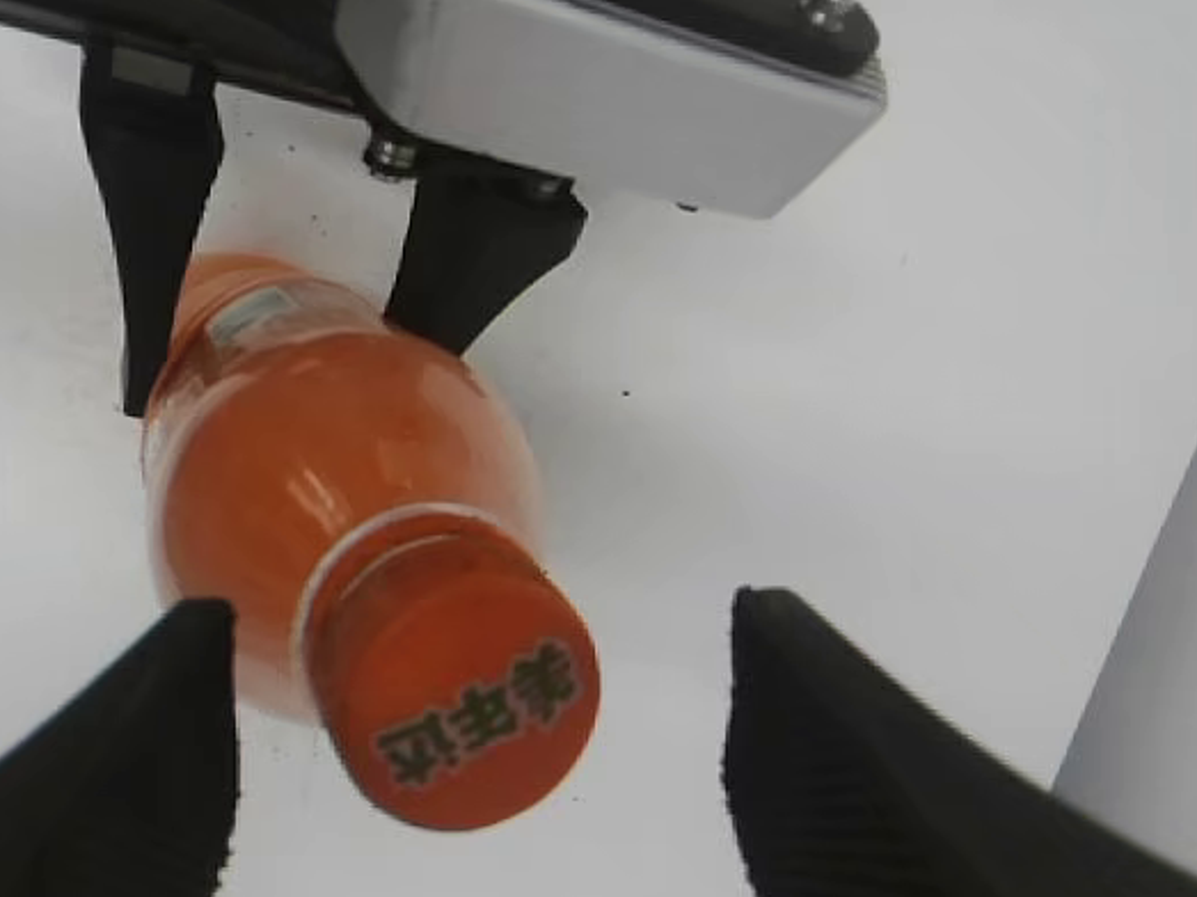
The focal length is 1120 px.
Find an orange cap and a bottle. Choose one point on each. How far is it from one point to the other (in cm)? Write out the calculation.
Orange cap: pixel (454, 662), depth ≈ 11.5 cm
Bottle: pixel (342, 483), depth ≈ 15.0 cm
Offset across the image ≈ 2.4 cm
Depth offset = 15.0 − 11.5 = 3.5 cm
Total distance = √(offset across the image² + depth offset²) = √(2.4² + 3.5²) = 4.2 cm
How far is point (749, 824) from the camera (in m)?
0.115
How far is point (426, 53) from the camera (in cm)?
13.3
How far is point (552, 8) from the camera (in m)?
0.131
